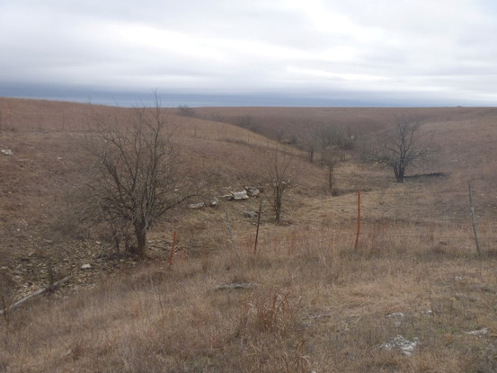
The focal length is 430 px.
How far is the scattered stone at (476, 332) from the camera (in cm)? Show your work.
Edges: (466, 334), (488, 329)
Physical span ~ 25.4 cm
Span in pixels = sqrt((488 - 466)**2 + (334 - 329)**2) = 23 px
Distance = focal length * physical span / span in pixels = 430 * 25.4 / 23 = 474.9 cm
